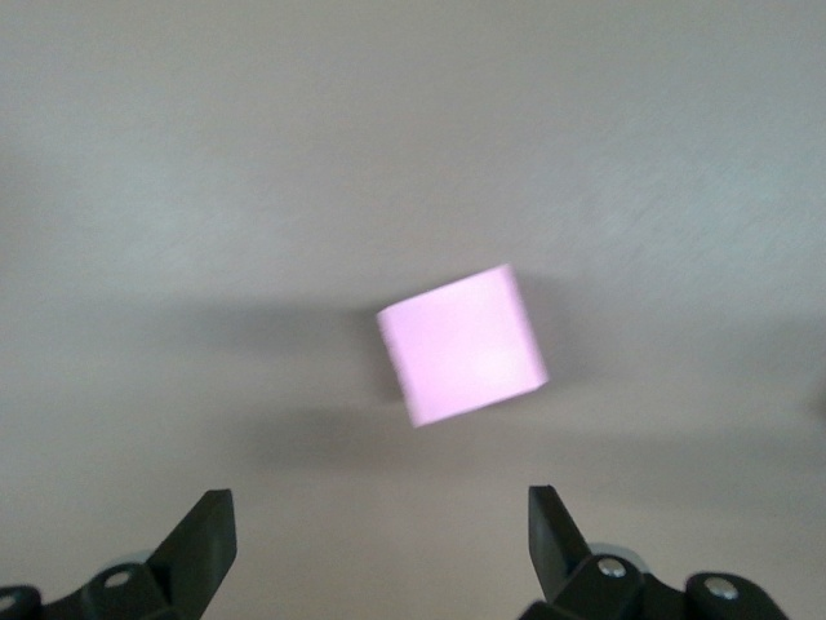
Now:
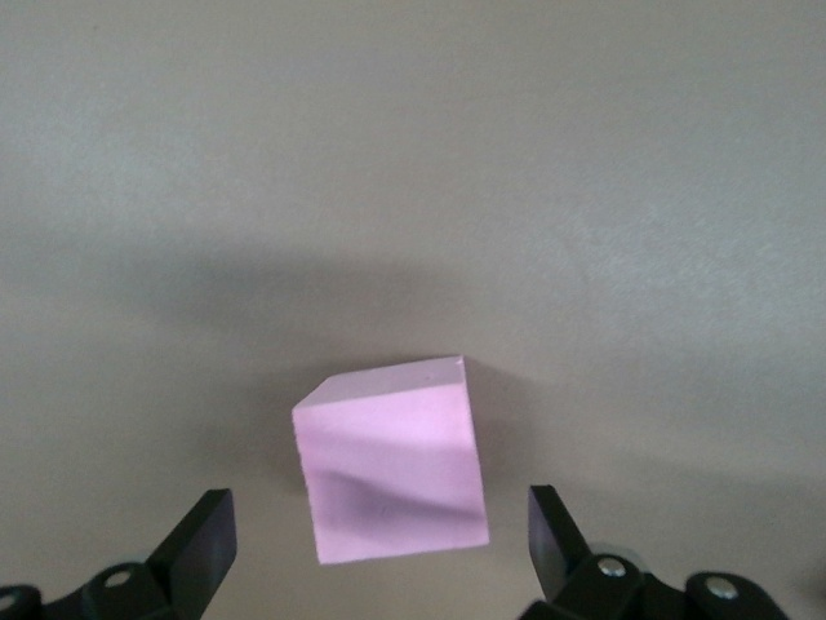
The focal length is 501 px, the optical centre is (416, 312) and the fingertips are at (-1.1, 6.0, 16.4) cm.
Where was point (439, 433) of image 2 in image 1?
[500, 325]
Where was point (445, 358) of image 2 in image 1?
[495, 267]
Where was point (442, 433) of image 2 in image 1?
[502, 325]
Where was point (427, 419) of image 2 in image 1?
[489, 316]
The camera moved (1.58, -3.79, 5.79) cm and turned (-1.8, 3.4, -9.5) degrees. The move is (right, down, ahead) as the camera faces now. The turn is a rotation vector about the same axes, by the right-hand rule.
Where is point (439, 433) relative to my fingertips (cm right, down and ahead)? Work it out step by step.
Match in image 1: (500, 325)
Lens distortion: small
Corrected for the turn = (500, 325) rotated by (1.8, -3.4, 9.5) degrees = (468, 320)
Parallax in y = 320 - 433 = -113 px
Pixels from centre = 320 - 312 = 8 px
Depth = (focal length · move down - pixels from centre · move ahead) / parallax = (501 · (-3.79) - 8 · 5.79) / (-113) = (-1898.79 - 46.32) / (-113) = -1945.11 / (-113) = 17.2 cm
Right of the camera = (x - centre x) · depth / focal length = (439 - 416) · 17.2 / 501 = 0.8 cm
Down from the camera = (y - centre y) · depth / focal length = (433 - 312) · 17.2 / 501 = 4.2 cm
From the fingertips = (right, down, depth) - fingertips = (0.8, 4.2, 17.2) - (-1.1, 6.0, 16.4) = (1.9, -1.8, 0.8) cm
If I closed now, would that point be between the fingertips? maybe
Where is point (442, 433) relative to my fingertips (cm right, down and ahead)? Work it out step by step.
Match in image 1: (502, 325)
Lens distortion: small
Corrected for the turn = (502, 325) rotated by (1.8, -3.4, 9.5) degrees = (470, 321)
Parallax in y = 321 - 433 = -112 px
Pixels from centre = 321 - 312 = 9 px
Depth = (focal length · move down - pixels from centre · move ahead) / parallax = (501 · (-3.79) - 9 · 5.79) / (-112) = (-1898.79 - 52.11) / (-112) = -1950.9 / (-112) = 17.4 cm
Right of the camera = (x - centre x) · depth / focal length = (442 - 416) · 17.4 / 501 = 0.9 cm
Down from the camera = (y - centre y) · depth / focal length = (433 - 312) · 17.4 / 501 = 4.2 cm
From the fingertips = (right, down, depth) - fingertips = (0.9, 4.2, 17.4) - (-1.1, 6.0, 16.4) = (2.0, -1.8, 1.0) cm
If I closed now, would that point be between the fingertips? maybe
